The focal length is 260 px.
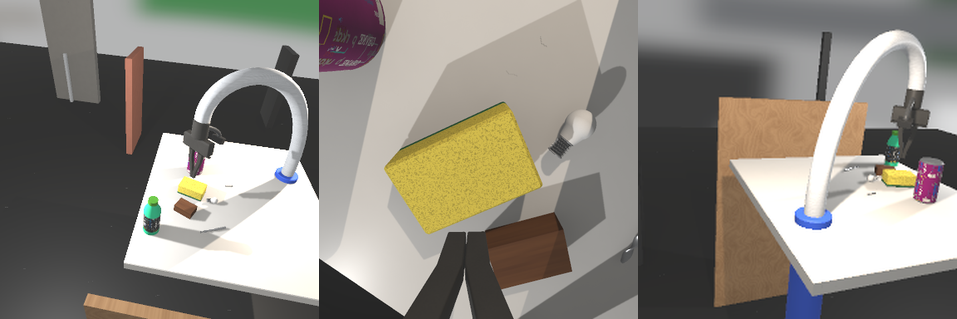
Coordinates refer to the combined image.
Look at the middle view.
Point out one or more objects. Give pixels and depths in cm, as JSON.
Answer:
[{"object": "block", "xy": [528, 251], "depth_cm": 21.5}, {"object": "sponge", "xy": [465, 169], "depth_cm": 17.4}, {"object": "bulb", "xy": [574, 131], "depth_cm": 18.6}]

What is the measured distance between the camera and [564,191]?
225 millimetres

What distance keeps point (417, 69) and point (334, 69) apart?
5.4 centimetres

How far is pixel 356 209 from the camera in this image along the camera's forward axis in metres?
0.229

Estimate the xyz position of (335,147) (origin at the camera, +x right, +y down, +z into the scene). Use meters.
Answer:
(-0.113, -0.010, 0.209)

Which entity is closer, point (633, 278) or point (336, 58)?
point (336, 58)

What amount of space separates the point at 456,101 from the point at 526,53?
0.204ft

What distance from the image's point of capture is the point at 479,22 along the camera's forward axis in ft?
0.587

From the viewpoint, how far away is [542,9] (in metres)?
0.176

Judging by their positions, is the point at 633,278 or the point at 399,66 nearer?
the point at 399,66

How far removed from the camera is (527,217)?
0.234 metres

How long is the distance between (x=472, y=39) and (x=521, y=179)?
104mm

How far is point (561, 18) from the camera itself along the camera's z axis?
178mm

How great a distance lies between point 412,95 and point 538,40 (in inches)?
3.93

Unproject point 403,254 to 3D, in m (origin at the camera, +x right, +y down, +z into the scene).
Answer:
(-0.070, 0.089, 0.246)

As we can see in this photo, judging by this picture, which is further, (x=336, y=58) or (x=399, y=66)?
(x=399, y=66)

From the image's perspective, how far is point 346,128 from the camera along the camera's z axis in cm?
20.4

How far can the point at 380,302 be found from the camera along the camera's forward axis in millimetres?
1294
